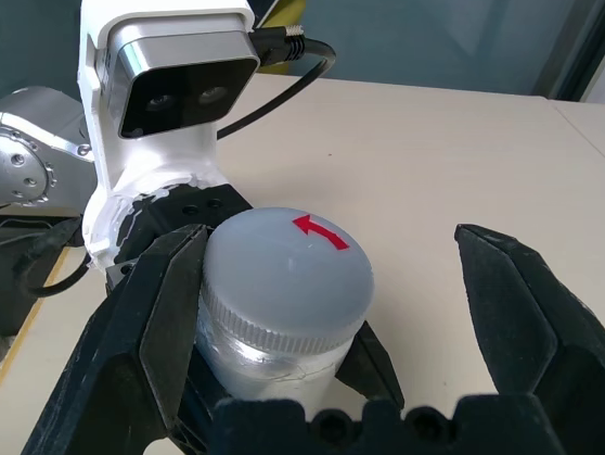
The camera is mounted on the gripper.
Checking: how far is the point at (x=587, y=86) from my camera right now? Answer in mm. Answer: The point at (x=587, y=86) sits about 1560 mm away.
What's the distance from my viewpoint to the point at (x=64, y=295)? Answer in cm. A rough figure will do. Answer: 31 cm, roughly.
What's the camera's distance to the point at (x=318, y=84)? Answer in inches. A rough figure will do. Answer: 26 in, roughly.
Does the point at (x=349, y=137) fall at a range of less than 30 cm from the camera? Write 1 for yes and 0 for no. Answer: 0
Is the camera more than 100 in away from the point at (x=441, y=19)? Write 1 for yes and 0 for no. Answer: 0
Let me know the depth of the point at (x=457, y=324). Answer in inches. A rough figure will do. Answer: Roughly 13 in.
